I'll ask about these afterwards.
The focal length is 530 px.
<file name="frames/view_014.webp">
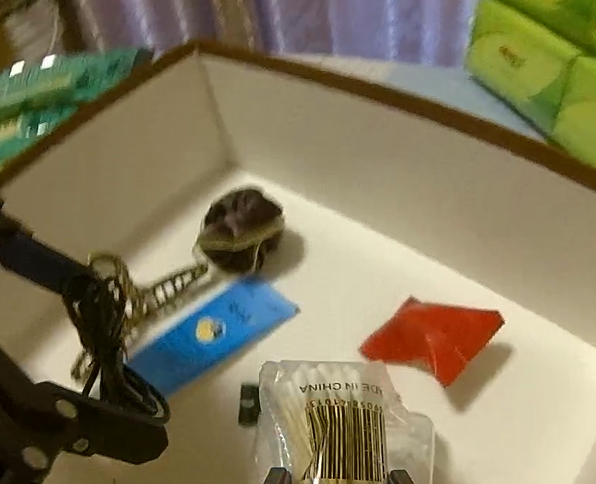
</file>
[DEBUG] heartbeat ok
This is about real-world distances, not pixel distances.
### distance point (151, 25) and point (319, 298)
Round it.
55 inches

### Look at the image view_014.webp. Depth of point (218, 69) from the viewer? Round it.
14 inches

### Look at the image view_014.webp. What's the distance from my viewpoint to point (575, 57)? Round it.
13 inches

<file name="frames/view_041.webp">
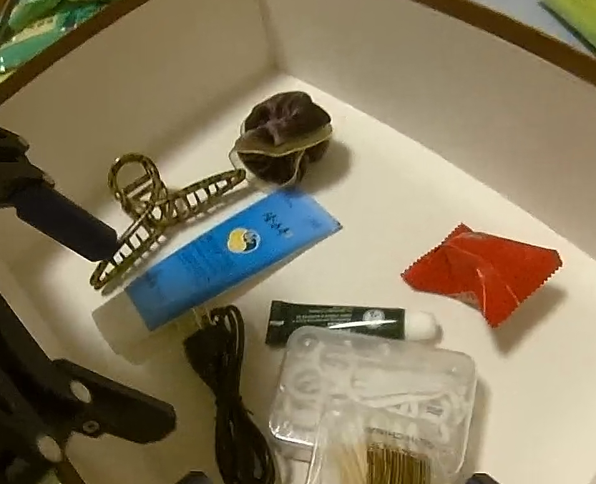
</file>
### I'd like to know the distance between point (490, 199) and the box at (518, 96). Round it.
3 inches

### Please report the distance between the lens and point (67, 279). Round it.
12 inches

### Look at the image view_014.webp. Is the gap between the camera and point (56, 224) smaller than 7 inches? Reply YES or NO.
NO

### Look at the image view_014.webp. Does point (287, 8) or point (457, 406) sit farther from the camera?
point (287, 8)

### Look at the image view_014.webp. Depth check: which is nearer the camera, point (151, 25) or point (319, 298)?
point (319, 298)

